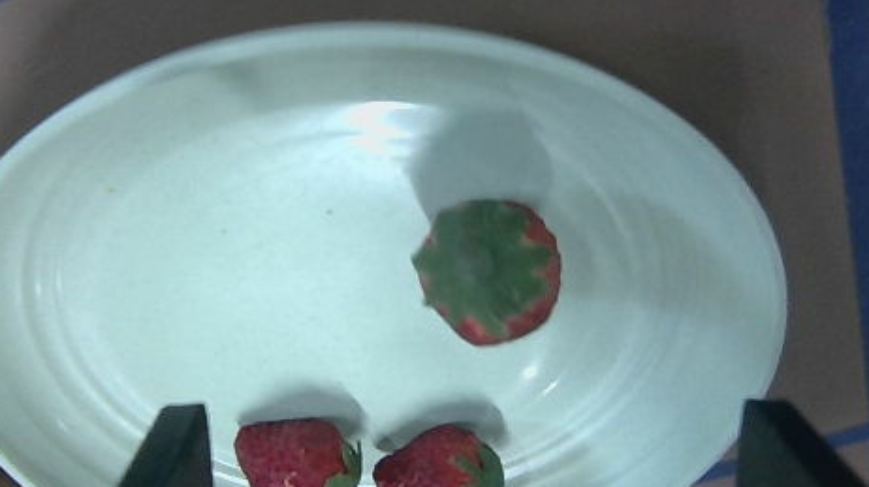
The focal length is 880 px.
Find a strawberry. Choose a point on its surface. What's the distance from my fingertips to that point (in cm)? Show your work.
Where the fingertips would meet: pixel (472, 419), depth ≈ 15.9 cm
Strawberry: pixel (301, 467), depth ≈ 23.5 cm
Forward = object depth - fingertip depth = 23.5 - 15.9 = 7.6 cm
Right of the fingertips ≈ -4.0 cm
Down from the fingertips ≈ 3.1 cm
Straight-line distance = sqrt(forward^2 + right^2 + down^2) = sqrt(7.6^2 + (-4.0)^2 + 3.1^2) = 9.1 cm
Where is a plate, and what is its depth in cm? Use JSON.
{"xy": [200, 235], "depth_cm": 20.1}
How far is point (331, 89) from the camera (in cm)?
16.9
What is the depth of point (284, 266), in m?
0.210
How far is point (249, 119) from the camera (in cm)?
17.5
